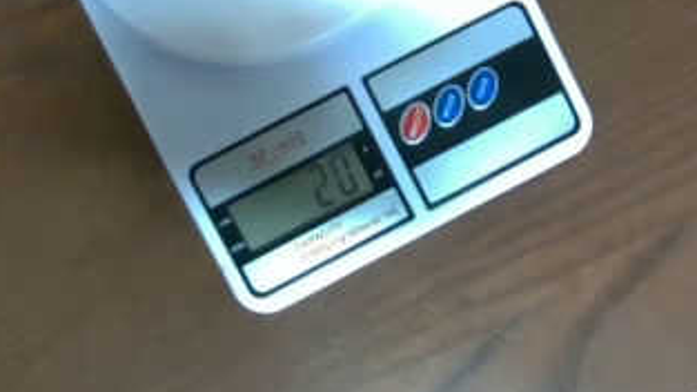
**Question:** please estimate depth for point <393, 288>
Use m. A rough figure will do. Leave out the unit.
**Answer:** 0.28

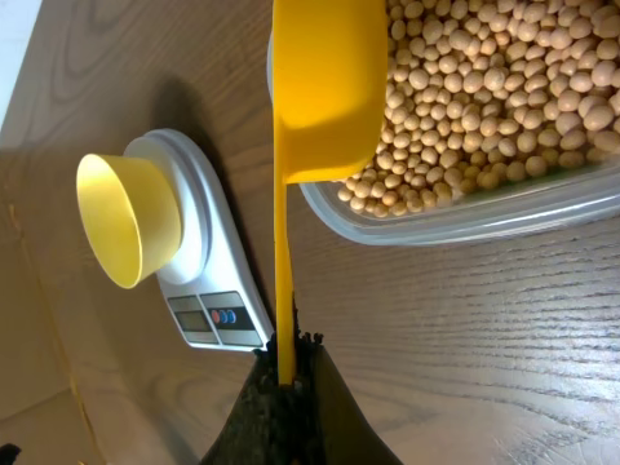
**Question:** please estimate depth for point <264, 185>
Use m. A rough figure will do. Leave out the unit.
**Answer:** 0.33

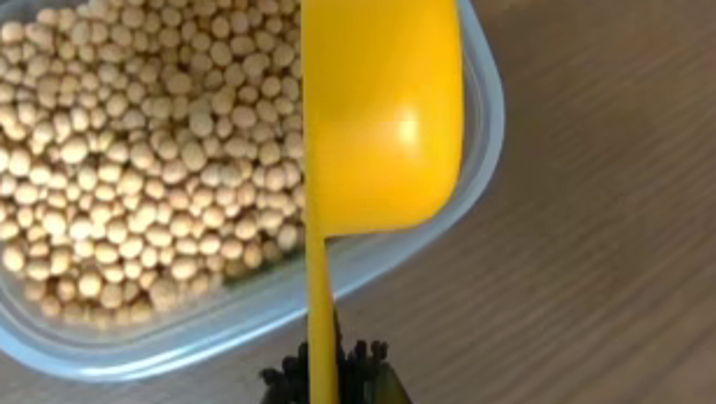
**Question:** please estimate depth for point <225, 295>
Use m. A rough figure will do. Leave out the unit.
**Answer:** 0.21

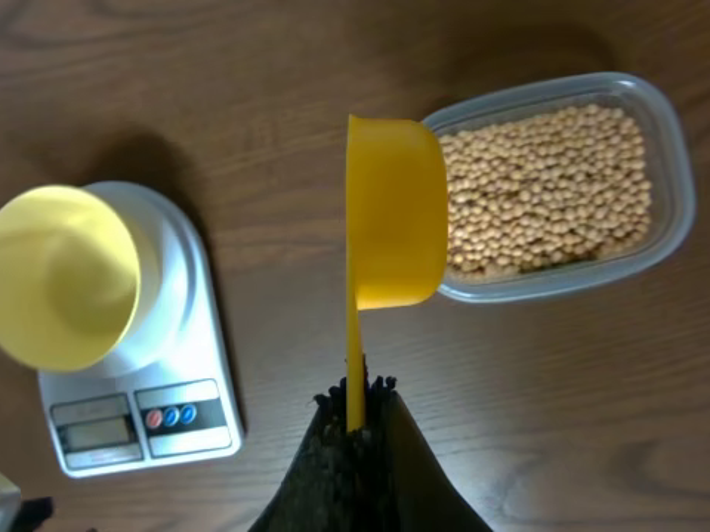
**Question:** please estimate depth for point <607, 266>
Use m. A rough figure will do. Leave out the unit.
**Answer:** 0.28

